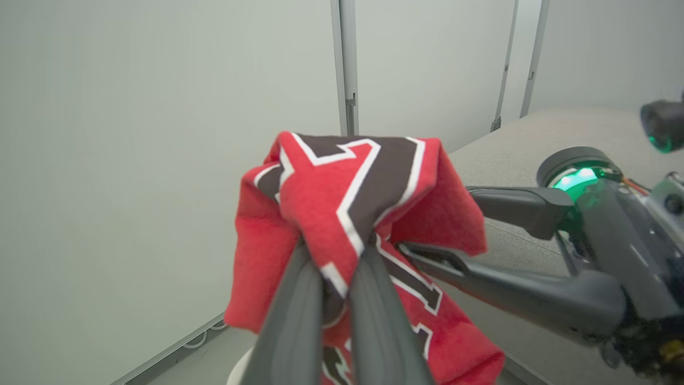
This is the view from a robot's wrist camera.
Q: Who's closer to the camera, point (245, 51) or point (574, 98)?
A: point (245, 51)
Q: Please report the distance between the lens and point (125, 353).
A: approx. 49.3 cm
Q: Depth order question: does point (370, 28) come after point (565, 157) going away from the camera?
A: yes
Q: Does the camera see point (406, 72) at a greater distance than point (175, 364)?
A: yes
